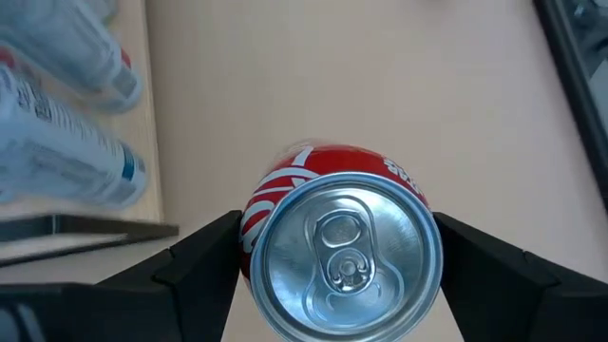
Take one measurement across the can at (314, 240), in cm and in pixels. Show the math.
Actual size ≈ 5.9 cm
Edge pixels: (240, 240), (440, 242)
Apparent size = √((440 − 240)² + (242 − 240)²) = 200 px
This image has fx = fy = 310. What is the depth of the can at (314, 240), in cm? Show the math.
Depth = focal length × actual size ÷ apparent size = 310 × 5.9 ÷ 200 = 9.1 cm
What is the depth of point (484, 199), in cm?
34.5
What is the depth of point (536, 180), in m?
0.357
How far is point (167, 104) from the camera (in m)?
0.335
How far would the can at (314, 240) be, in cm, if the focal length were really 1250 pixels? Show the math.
Depth = focal length × actual size ÷ apparent size = 1250 × 5.9 ÷ 200 = 36.9 cm
